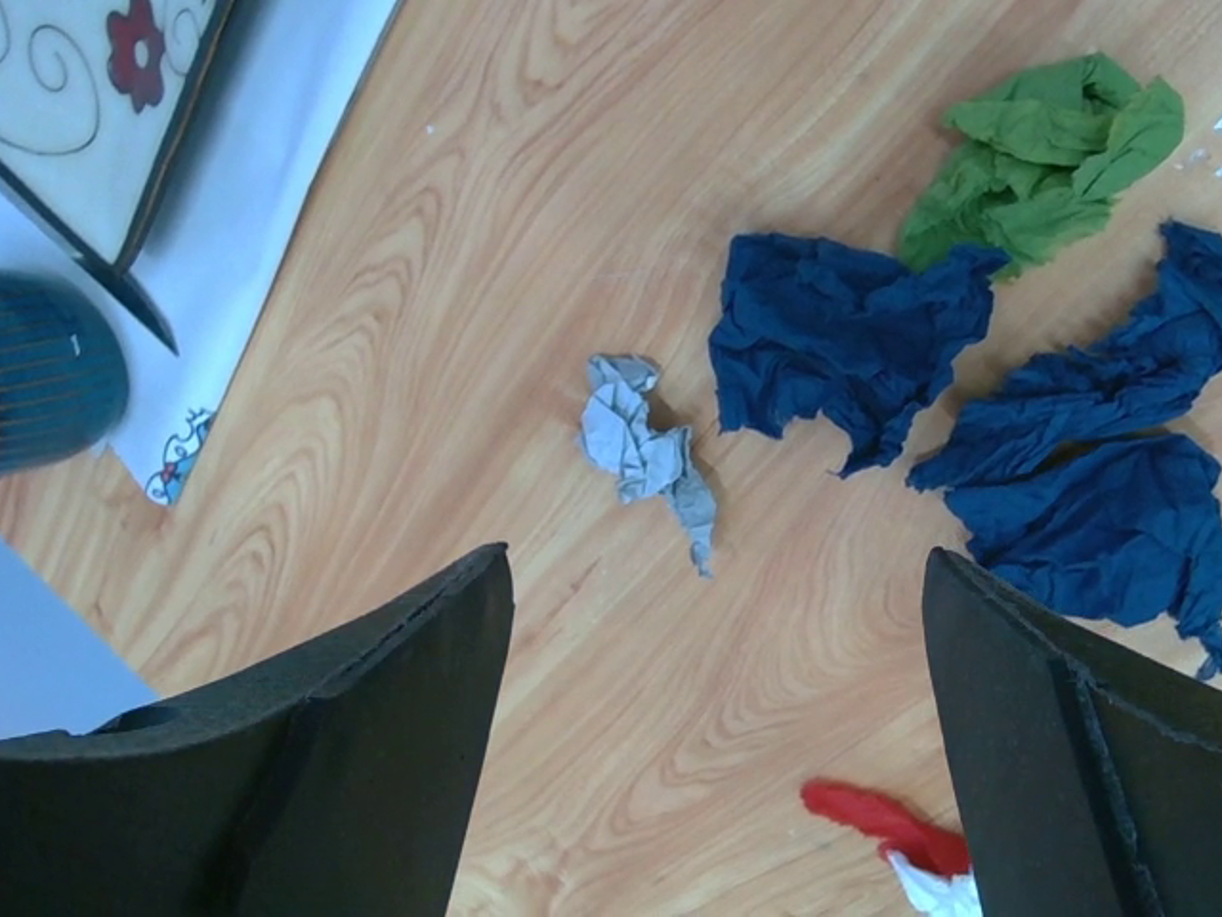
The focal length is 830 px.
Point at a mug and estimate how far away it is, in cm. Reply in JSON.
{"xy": [14, 377], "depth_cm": 32.4}
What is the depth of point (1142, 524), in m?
0.23
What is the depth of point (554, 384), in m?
0.30
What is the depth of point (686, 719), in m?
0.33
